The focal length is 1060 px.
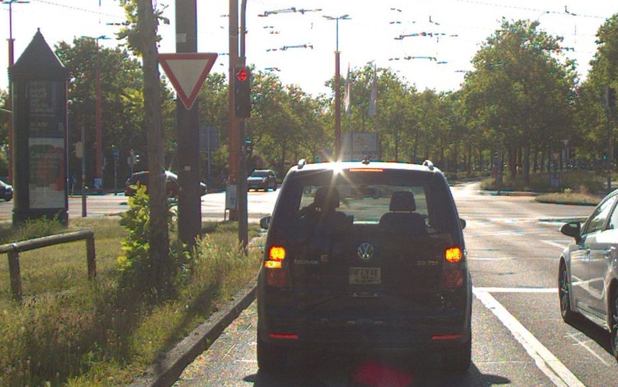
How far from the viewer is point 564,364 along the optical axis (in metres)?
8.73

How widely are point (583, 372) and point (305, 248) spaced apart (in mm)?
2406

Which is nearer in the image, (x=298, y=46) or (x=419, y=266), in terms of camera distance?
(x=419, y=266)

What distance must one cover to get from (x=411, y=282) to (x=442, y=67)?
32883 mm

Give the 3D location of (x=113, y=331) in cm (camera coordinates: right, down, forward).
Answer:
(-160, 108, 891)

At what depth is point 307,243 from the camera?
8017 mm

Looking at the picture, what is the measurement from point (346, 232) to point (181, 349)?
1.87m

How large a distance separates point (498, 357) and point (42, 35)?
24.2m

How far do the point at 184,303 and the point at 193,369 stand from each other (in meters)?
3.55

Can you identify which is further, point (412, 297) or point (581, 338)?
point (581, 338)

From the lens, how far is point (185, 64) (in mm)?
14558

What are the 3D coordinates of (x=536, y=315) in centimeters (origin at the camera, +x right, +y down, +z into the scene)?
(256, 130, 1188)

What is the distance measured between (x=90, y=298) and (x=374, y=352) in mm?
3159

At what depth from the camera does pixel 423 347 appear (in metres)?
8.23

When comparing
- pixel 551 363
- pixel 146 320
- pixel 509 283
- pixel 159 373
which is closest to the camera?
pixel 159 373

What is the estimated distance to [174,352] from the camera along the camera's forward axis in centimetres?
851

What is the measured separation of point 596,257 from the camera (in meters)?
10.1

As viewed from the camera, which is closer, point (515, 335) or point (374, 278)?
point (374, 278)

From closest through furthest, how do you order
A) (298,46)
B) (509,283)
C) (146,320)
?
(146,320) → (509,283) → (298,46)

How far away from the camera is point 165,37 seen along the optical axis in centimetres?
1284

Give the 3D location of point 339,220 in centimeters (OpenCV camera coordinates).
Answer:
(28, 23, 968)

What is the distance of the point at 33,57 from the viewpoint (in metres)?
30.4

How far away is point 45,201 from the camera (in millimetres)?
30362
